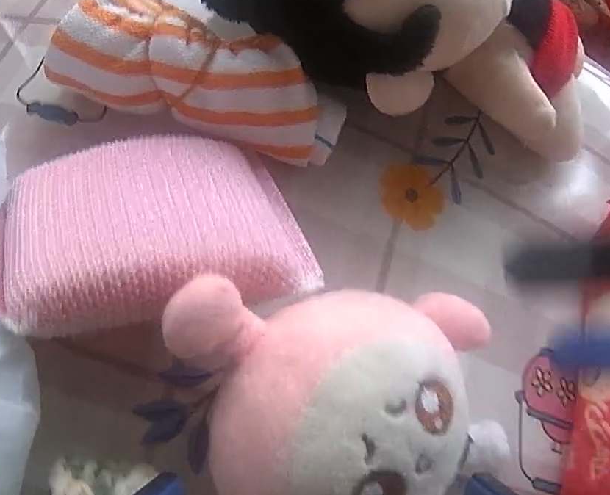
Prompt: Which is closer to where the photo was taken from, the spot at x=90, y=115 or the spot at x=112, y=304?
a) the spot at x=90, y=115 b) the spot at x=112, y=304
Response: b)

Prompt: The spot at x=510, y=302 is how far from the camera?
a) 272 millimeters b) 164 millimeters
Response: a)

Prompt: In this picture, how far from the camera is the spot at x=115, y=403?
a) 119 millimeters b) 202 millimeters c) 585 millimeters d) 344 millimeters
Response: b)

